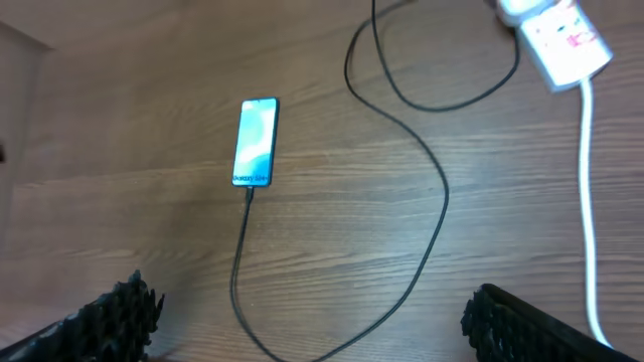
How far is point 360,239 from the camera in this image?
1.564ft

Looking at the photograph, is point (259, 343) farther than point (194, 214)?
No

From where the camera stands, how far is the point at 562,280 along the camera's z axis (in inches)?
14.91

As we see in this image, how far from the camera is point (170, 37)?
2.372 ft

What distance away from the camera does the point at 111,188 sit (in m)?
0.699

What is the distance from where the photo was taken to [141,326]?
8.6 cm

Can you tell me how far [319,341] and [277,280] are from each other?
4.32 inches

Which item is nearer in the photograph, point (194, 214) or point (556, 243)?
point (556, 243)

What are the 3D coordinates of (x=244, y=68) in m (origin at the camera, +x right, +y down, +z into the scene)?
(-0.144, -0.212, 0.624)

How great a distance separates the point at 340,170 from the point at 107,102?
612 mm

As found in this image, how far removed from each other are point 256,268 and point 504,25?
0.521m

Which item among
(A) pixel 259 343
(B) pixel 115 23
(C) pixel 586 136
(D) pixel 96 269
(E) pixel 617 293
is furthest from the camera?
(B) pixel 115 23

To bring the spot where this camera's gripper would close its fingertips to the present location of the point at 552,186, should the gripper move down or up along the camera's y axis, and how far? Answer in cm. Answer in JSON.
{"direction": "up", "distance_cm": 2.6}

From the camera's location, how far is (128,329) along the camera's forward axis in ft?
0.263

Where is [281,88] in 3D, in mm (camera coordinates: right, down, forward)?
(-67, -161, 582)

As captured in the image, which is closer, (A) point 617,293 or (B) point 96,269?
(A) point 617,293

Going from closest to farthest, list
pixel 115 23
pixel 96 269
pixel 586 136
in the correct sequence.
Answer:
pixel 586 136 < pixel 96 269 < pixel 115 23

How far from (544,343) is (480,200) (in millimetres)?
396

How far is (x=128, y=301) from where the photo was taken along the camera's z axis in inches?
3.18

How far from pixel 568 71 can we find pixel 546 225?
190 millimetres

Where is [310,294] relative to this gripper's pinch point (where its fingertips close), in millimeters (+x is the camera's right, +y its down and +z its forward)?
(-13, 137, 394)

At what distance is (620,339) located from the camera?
0.350 m

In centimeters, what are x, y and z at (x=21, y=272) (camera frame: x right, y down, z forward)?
(-69.8, 21.7, 76.0)

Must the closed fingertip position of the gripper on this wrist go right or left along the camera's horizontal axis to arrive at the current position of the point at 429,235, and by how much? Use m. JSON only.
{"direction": "right", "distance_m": 0.150}

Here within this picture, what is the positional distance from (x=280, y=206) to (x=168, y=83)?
39.3 cm

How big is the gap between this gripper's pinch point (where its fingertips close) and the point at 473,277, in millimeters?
385

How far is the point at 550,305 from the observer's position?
0.378 metres
